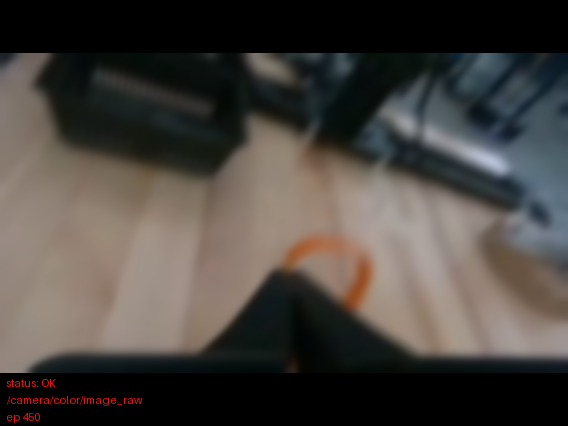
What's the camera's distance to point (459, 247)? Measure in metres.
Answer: 0.433 metres.
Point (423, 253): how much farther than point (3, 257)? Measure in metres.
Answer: 0.199 metres.
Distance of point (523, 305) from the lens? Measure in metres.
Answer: 0.413 metres.
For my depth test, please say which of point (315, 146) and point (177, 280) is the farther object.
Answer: Point (315, 146).
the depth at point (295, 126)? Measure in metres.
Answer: 0.442 metres.
